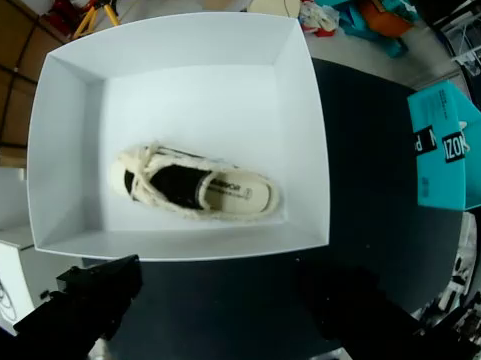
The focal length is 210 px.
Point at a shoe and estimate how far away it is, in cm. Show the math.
Location: (191, 185)
Endpoints: (186, 216), (201, 157)
Apparent span = √((201 − 186)² + (216 − 157)²) = 61 px
True span ≈ 8.1 cm
Distance = focal length × true span ÷ apparent span = 210 × 8.1 ÷ 61 = 27.9 cm
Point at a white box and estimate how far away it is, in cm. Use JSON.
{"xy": [215, 85], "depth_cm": 34.0}
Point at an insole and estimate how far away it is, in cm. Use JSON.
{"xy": [233, 192], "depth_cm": 31.7}
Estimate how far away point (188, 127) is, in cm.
34.0
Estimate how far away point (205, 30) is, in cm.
23.5
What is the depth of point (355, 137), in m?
0.352
